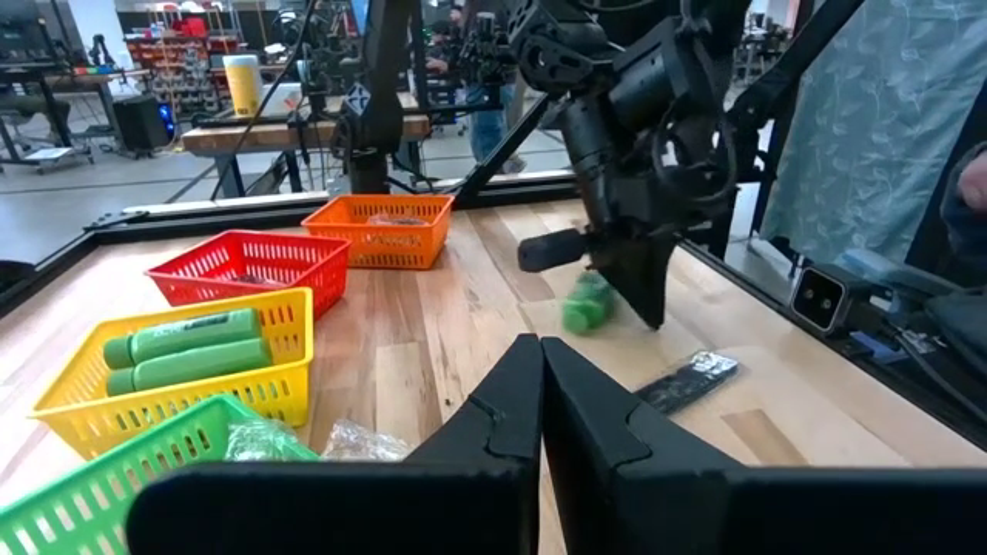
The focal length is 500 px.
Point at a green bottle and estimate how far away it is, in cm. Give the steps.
Position in the image: (588, 306)
Endpoints: (570, 294), (608, 317)
Apparent size = sqrt((608 - 570)^2 + (317 - 294)^2) = 44 px
Real size: about 4.6 cm
Distance from the camera = focal length * real size / apparent size = 500 * 4.6 / 44 = 52.3 cm
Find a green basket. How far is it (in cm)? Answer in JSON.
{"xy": [67, 518], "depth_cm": 27.2}
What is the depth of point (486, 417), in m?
0.069
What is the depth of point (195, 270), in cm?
59.3
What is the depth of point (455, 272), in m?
0.655
